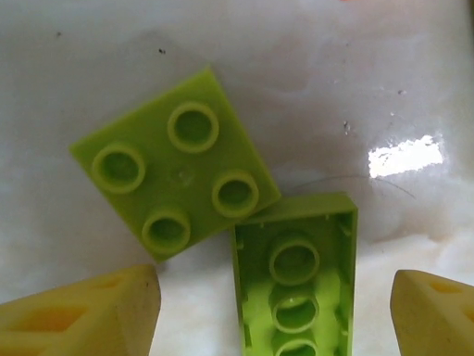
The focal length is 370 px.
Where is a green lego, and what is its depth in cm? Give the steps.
Position in the image: (180, 168)
Edge pixels: (114, 207), (245, 132)
Size in pixels = sqrt((245 - 114)**2 + (207 - 132)**2) = 151 px
Real size ~ 3.0 cm
Depth = focal length * real size / size in pixels = 370 * 3.0 / 151 = 7.4 cm
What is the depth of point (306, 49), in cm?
8.9
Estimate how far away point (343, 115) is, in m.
0.096
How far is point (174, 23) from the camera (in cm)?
8.2
